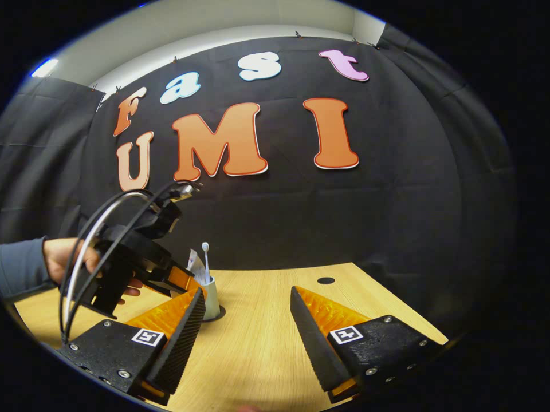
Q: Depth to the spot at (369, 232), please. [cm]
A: 55.1 centimetres
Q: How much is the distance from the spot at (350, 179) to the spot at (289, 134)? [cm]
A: 24.3 centimetres
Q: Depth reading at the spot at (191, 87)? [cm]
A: 53.0 centimetres
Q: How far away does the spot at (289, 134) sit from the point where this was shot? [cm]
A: 52.4 centimetres
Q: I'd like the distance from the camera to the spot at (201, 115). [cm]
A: 53.3 centimetres
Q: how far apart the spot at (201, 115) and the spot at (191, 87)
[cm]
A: 19.0 centimetres
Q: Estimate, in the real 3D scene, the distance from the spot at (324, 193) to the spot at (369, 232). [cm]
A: 21.8 centimetres
